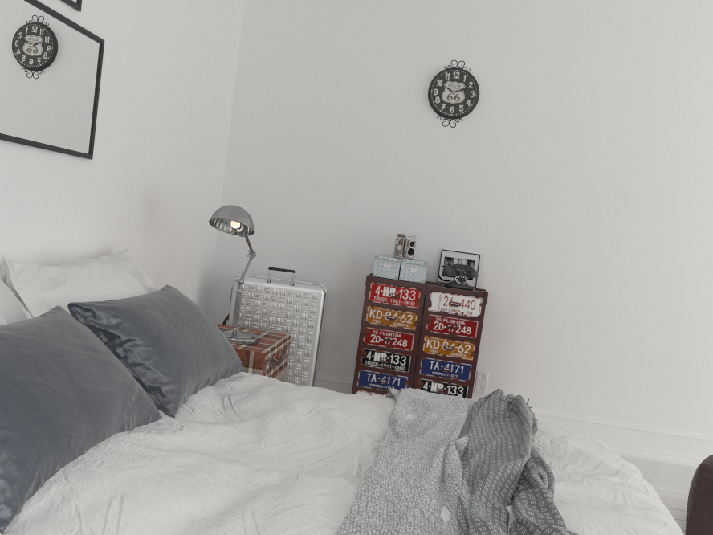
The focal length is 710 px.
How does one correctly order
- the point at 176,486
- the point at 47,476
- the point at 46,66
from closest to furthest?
1. the point at 47,476
2. the point at 176,486
3. the point at 46,66

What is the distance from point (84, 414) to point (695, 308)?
396 centimetres

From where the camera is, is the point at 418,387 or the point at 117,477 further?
the point at 418,387

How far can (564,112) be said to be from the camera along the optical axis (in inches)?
179

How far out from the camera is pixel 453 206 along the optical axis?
15.2 ft

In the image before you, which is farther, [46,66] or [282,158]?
[282,158]

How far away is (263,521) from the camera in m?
1.59

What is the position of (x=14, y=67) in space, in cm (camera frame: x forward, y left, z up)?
(235, 113, 66)

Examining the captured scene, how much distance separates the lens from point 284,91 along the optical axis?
15.5ft

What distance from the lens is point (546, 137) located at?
456cm

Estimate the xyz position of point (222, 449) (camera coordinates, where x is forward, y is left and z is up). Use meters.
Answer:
(2.09, 0.40, -0.54)

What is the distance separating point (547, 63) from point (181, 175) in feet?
7.83

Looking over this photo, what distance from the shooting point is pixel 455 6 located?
181 inches

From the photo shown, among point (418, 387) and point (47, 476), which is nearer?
point (47, 476)

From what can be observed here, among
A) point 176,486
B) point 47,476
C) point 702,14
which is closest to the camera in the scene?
point 47,476

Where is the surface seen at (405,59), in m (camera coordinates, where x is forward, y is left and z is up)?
(4.64, -0.32, 1.34)

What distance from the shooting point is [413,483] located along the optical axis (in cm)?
191

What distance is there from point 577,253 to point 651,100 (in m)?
1.04

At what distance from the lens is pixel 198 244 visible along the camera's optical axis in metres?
4.47

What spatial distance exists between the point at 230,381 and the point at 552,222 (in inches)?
102

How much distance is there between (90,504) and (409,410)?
1.45 metres

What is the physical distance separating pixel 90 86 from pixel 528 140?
2766 millimetres

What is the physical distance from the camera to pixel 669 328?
179 inches
